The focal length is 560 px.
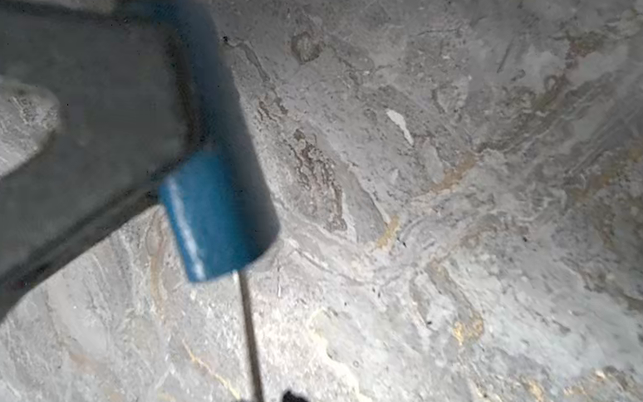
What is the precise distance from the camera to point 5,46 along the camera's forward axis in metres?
0.058

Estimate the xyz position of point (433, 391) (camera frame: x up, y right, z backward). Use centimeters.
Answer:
(-5.6, 3.5, -19.7)

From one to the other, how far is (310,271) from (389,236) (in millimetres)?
34

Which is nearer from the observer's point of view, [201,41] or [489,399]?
[201,41]

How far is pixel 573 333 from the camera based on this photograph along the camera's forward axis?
17.9 cm

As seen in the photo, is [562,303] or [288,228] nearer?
[562,303]

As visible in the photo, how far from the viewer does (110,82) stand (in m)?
0.060

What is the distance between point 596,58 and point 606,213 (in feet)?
0.145

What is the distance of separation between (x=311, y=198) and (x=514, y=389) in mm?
89

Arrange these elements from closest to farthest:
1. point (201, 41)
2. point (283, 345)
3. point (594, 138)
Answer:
point (201, 41) < point (594, 138) < point (283, 345)

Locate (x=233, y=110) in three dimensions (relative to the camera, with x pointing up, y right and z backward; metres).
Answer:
(0.012, -0.012, -0.073)

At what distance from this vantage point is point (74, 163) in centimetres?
6.1

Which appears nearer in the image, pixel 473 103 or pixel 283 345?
pixel 473 103

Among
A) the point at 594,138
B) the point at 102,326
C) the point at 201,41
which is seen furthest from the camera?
the point at 102,326

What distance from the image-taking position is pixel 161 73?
6.1 cm

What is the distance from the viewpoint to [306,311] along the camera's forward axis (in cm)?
21.8

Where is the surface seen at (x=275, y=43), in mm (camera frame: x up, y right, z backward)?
(63, -21, -228)

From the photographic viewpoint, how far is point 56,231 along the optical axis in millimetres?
62

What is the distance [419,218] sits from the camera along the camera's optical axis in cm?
20.0

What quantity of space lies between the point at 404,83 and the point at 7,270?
0.535 ft

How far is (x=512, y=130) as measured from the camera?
0.613 feet

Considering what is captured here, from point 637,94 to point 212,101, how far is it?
149mm
